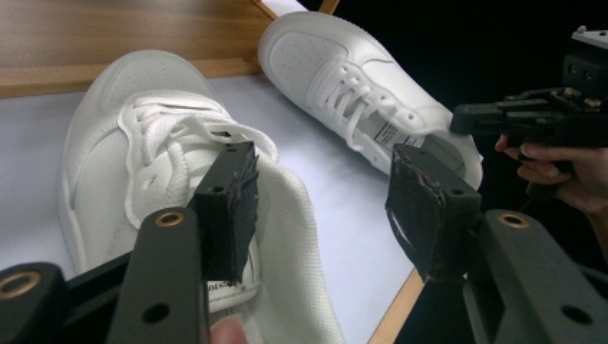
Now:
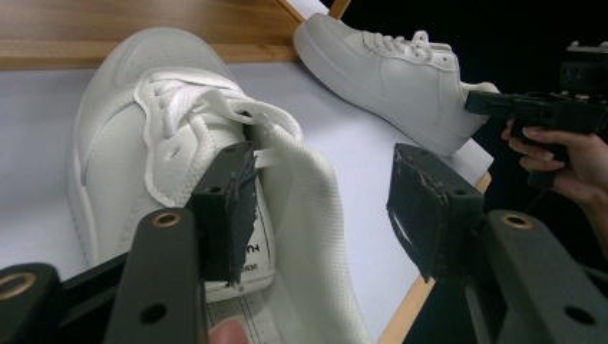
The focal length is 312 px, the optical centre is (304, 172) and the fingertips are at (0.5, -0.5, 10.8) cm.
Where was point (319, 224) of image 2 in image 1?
[293, 238]
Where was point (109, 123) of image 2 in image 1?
[95, 149]
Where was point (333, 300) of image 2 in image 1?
[310, 309]
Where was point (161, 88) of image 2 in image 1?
[143, 113]
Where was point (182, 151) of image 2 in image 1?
[158, 179]
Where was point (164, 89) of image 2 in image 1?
[145, 115]
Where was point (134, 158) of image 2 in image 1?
[118, 183]
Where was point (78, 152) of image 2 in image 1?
[66, 177]
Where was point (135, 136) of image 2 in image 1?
[119, 163]
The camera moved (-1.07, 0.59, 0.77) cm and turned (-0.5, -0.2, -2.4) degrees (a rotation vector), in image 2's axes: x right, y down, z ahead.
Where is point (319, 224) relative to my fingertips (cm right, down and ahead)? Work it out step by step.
In image 1: (293, 238)
Lens distortion: small
With the camera's turn undone = (293, 238) rotated by (0.5, 0.2, 2.4) degrees = (291, 235)
Parallax in x = 291 - 319 = -28 px
Pixels from centre = 291 - 304 = -13 px
Depth = (focal length * move right - pixels from centre * move ahead) / parallax = (312 * (-1.07) - (-13) * 0.77) / (-28) = (-333.84 - (-10.01)) / (-28) = -323.83 / (-28) = 11.6 cm
Right of the camera = (x - centre x) * depth / focal length = (319 - 304) * 11.6 / 312 = 0.6 cm
Down from the camera = (y - centre y) * depth / focal length = (224 - 172) * 11.6 / 312 = 1.9 cm
From the fingertips = (right, down, depth) - fingertips = (0.6, 1.9, 11.6) - (0.5, -0.5, 10.8) = (0.1, 2.4, 0.8) cm
Between the fingers? no
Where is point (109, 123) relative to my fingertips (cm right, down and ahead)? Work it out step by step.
In image 1: (95, 149)
Lens distortion: small
With the camera's turn undone = (95, 149) rotated by (0.5, 0.2, 2.4) degrees = (98, 138)
Parallax in y = 138 - 123 = 15 px
Pixels from centre = 138 - 172 = -34 px
Depth = (focal length * move down - pixels from centre * move ahead) / parallax = (312 * 0.59 - (-34) * 0.77) / 15 = (184.08 - (-26.18)) / 15 = 210.26 / 15 = 14.0 cm
Right of the camera = (x - centre x) * depth / focal length = (109 - 304) * 14.0 / 312 = -8.8 cm
Down from the camera = (y - centre y) * depth / focal length = (123 - 172) * 14.0 / 312 = -2.2 cm
From the fingertips = (right, down, depth) - fingertips = (-8.8, -2.2, 14.0) - (0.5, -0.5, 10.8) = (-9.3, -1.7, 3.2) cm
Between the fingers? no
